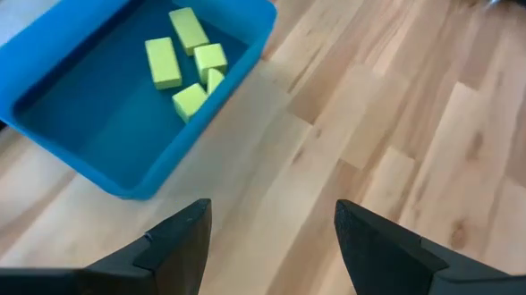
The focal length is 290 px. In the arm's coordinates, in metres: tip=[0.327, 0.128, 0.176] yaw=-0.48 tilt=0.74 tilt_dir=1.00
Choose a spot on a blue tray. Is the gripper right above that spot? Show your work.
Blue tray: at (63, 83)
Going straight down, the gripper lands at: (247, 256)
Error right in the picture ≈ -0.211 m
Error up in the picture ≈ 0.184 m
Picture right, in the arm's axes = (cos(yaw), sin(yaw)) = (cos(-0.48), sin(-0.48)) = (0.887, -0.462)
Picture up, in the arm's axes = (-sin(yaw), cos(yaw)) = (0.462, 0.887)
Move = error right × picture right + error up × picture up = -0.211 × (0.887, -0.462) + 0.184 × (0.462, 0.887) = (-0.102, 0.261) m
Goal = tip + move = (0.327, 0.128) + (-0.102, 0.261) = (0.225, 0.389) m
Length of the move = √((-0.102)² + 0.261²) = 0.280 m
Lined up (within 0.02 m)? 0.280 ≥ 0.02, so no
